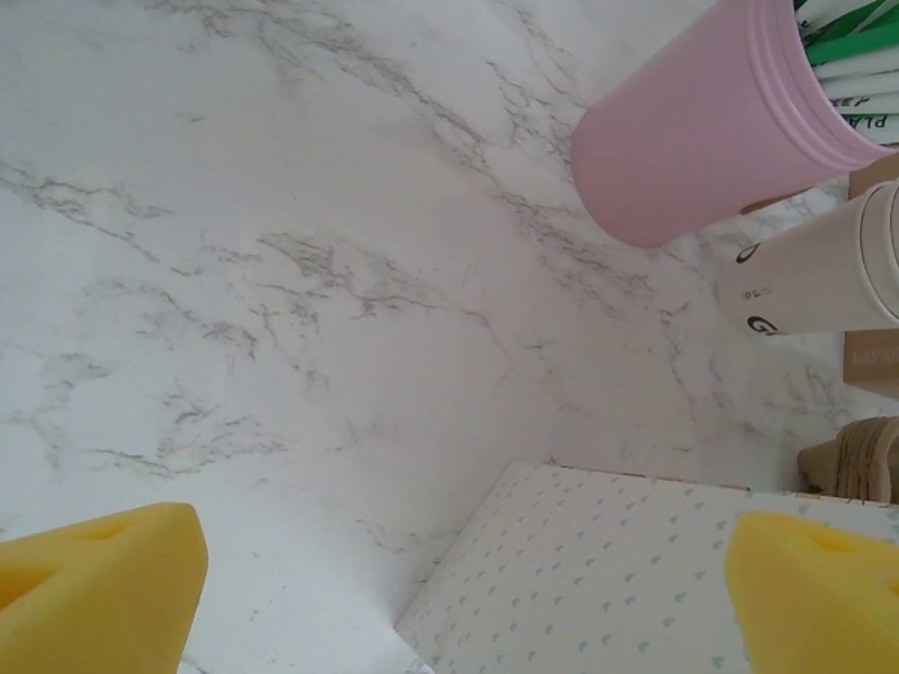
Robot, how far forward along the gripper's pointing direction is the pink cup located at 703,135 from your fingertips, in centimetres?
24.5cm
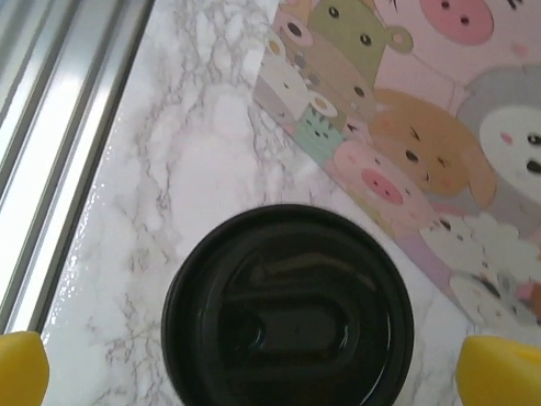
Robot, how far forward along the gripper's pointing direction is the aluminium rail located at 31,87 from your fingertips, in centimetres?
21.1cm
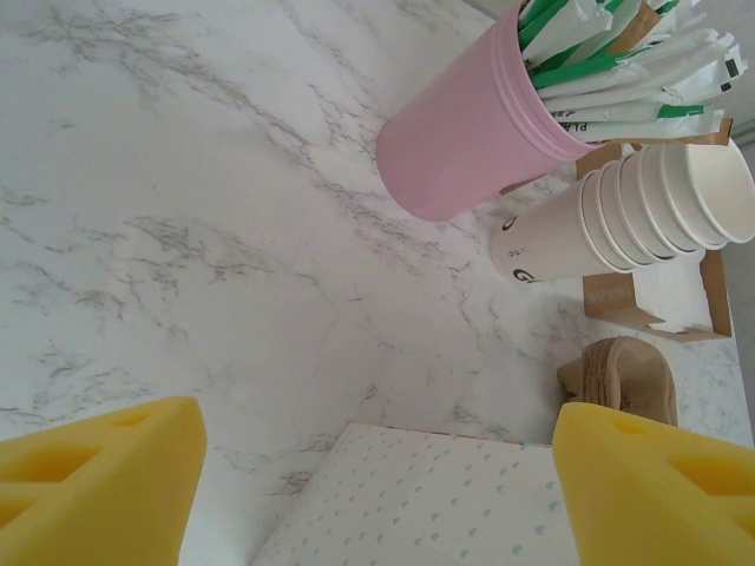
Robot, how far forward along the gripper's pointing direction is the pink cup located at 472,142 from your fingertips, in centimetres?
25.7cm
